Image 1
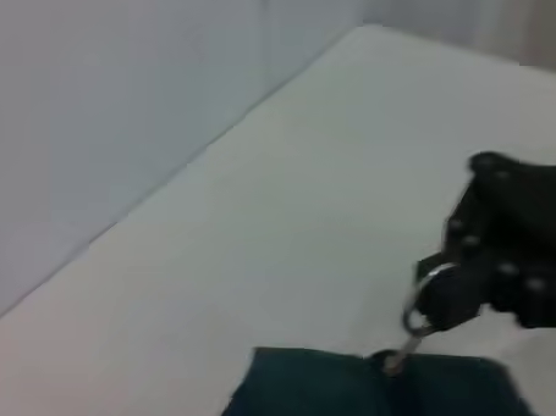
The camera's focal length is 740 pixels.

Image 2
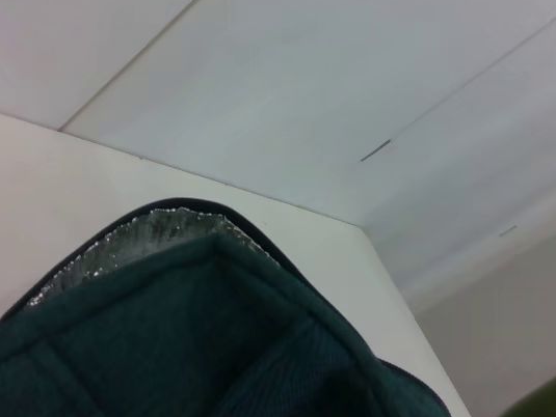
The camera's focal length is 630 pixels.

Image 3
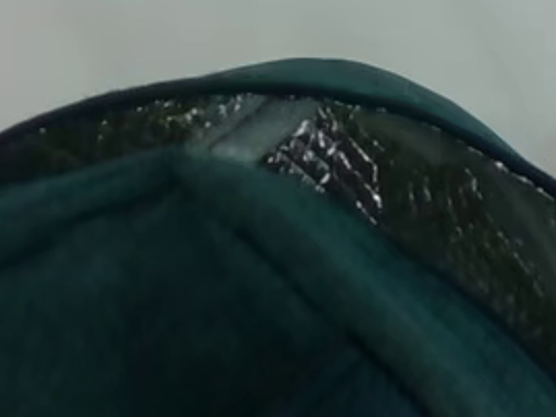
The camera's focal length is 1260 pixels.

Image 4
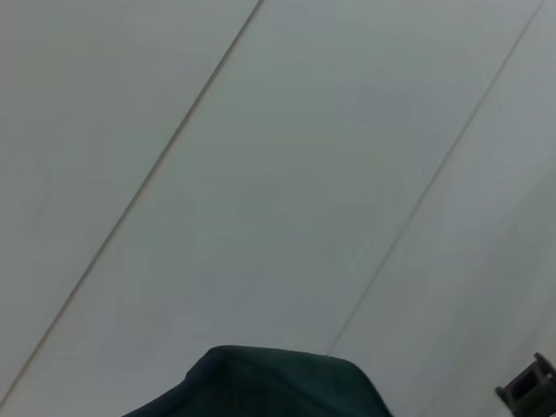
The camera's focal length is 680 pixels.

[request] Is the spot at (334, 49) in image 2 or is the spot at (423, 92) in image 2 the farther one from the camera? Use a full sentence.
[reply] Given the spot at (334, 49) in image 2 and the spot at (423, 92) in image 2, the farther one from the lens is the spot at (423, 92) in image 2.
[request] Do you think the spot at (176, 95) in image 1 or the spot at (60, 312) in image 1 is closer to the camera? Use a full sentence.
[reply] Between the spot at (176, 95) in image 1 and the spot at (60, 312) in image 1, the one closer to the camera is the spot at (60, 312) in image 1.
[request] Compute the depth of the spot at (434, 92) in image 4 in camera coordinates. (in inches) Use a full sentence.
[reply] From where the picture was taken, the spot at (434, 92) in image 4 is about 29.2 inches away.
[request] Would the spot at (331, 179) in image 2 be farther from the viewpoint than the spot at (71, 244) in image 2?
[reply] Yes
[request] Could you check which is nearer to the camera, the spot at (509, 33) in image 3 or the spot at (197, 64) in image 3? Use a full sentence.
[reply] Of the spot at (509, 33) in image 3 and the spot at (197, 64) in image 3, the lower depth value goes to the spot at (197, 64) in image 3.
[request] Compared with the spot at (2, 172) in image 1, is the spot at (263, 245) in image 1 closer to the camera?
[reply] No
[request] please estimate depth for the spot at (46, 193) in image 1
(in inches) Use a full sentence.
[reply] The camera is separated from the spot at (46, 193) in image 1 by 20.5 inches.
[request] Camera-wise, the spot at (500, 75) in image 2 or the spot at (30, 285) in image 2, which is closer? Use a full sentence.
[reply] Comparing how far the spot at (500, 75) in image 2 and the spot at (30, 285) in image 2 are from the camera, the nearer is the spot at (30, 285) in image 2.
